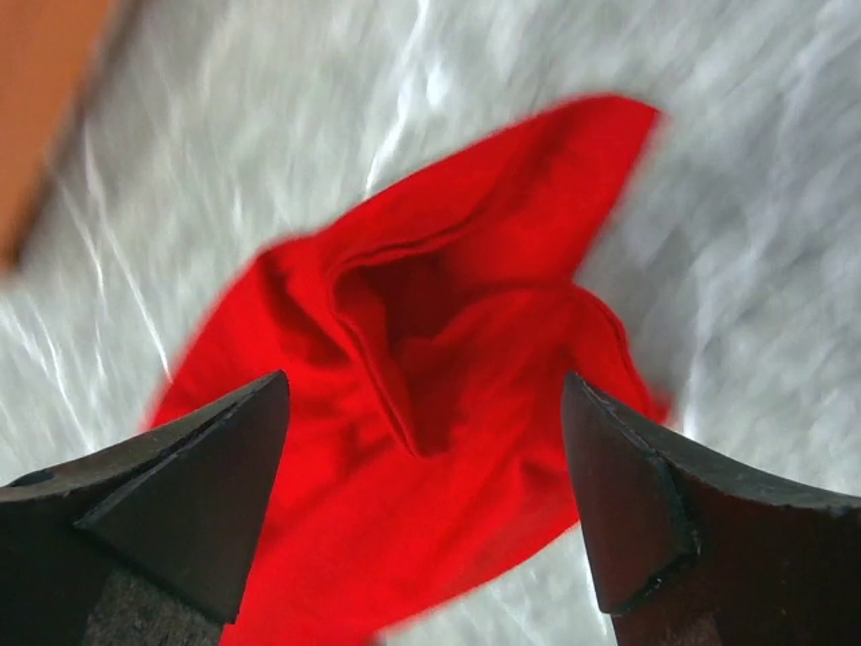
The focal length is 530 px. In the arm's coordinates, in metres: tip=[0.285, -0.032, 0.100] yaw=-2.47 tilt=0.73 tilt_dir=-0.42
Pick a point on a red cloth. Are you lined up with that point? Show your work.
Red cloth: at (425, 323)
Spot straight below the gripper: (508, 318)
Offset right in the picture ≈ -0.038 m
Offset up in the picture ≈ -0.006 m
Picture right, in the arm's axes = (cos(yaw), sin(yaw)) = (cos(-2.47), sin(-2.47)) = (-0.783, -0.622)
Picture up, in the arm's axes = (-sin(yaw), cos(yaw)) = (0.622, -0.783)
Move = offset right · picture right + offset up · picture up = -0.038 · (-0.783, -0.622) + (-0.006) · (0.622, -0.783) = (0.026, 0.028) m
Goal = tip + move = (0.285, -0.032) + (0.026, 0.028) = (0.311, -0.004) m
Distance to move = √(0.026² + 0.028²) = 0.038 m
Lined up (within 0.02 m)? 0.038 ≥ 0.02, so no
